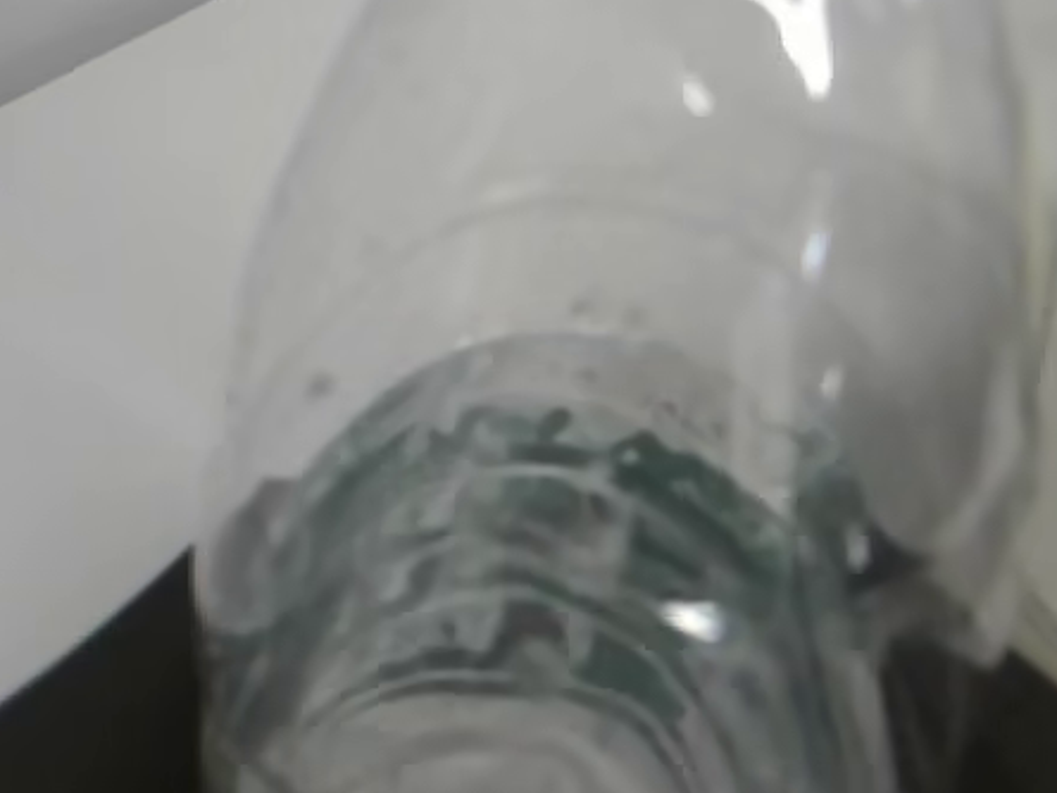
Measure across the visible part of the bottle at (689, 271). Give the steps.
Physical size ≈ 20.6 cm
Edge pixels: (261, 233), (1027, 302)
Apparent size = √((1027 - 261)² + (302 - 233)²) = 769 px
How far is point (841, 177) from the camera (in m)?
0.355
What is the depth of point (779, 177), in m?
0.352
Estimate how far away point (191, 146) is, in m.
0.357
